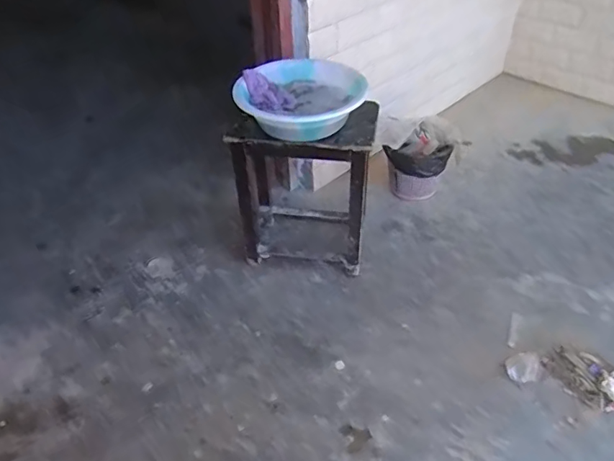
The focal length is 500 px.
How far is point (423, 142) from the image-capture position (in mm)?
1724

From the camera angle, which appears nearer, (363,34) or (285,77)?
(285,77)

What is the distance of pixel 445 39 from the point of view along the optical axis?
2105 millimetres

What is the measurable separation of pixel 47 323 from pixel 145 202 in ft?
1.827

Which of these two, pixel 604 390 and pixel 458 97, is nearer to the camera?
pixel 604 390

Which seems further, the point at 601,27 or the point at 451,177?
the point at 601,27

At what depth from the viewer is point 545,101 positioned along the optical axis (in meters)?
2.463

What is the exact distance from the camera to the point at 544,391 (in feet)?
4.065

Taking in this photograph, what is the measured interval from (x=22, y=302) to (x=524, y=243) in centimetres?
165.8

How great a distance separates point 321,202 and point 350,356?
0.719m

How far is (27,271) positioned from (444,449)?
137.3 cm

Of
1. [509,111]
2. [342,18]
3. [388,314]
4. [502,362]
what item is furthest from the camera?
[509,111]

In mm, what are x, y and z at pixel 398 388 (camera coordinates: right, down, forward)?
(232, 401, 1267)

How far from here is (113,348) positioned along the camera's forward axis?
138.5cm

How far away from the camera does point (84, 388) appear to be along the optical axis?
4.219 ft

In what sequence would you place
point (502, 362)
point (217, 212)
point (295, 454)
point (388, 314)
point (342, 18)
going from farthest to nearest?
1. point (217, 212)
2. point (342, 18)
3. point (388, 314)
4. point (502, 362)
5. point (295, 454)

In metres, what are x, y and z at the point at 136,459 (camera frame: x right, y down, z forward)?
(-0.394, 0.527, 1.152)

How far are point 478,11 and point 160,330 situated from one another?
5.975 feet

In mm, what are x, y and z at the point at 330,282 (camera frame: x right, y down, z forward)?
(71, 159, 1543)

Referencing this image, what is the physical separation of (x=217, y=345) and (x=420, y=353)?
0.557 metres

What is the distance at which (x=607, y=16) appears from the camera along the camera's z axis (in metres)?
2.101

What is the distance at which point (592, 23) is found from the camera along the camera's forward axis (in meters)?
2.167

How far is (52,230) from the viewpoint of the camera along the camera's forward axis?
1704 mm
